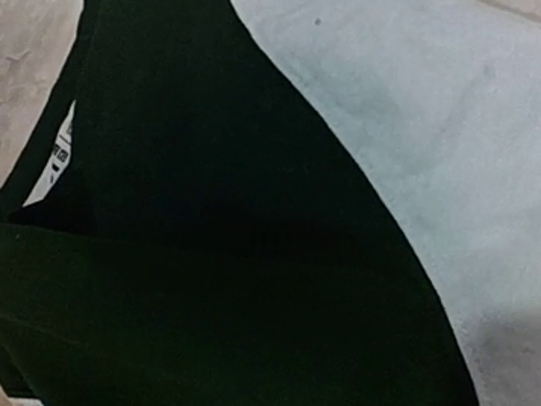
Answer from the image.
How far is the point at (375,24) from where the picture was taken?
[A] 15 centimetres
[B] 5 centimetres
[C] 8 centimetres
A
Distance of the point at (109,152) from the lens?
[A] 47 centimetres
[B] 22 centimetres
B
Measure how far the point at (444,337) and the point at (279,374) are from each other.
[A] 5 centimetres
[B] 2 centimetres
[C] 3 centimetres
A
Tell me the distance between the point at (109,152) and the point at (375,24).
[A] 96 centimetres
[B] 49 centimetres
[C] 13 centimetres
[D] 25 centimetres
C
